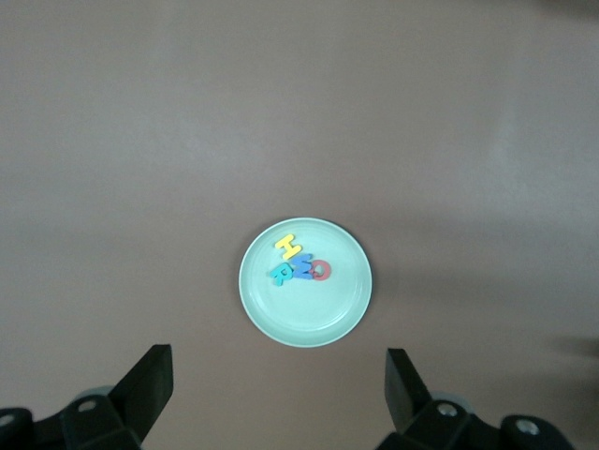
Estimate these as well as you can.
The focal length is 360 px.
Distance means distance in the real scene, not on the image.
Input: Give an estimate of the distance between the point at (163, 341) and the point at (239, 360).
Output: 128 mm
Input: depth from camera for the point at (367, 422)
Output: 593 mm
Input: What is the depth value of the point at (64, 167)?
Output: 565 mm
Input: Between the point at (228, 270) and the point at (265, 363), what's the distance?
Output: 163 mm
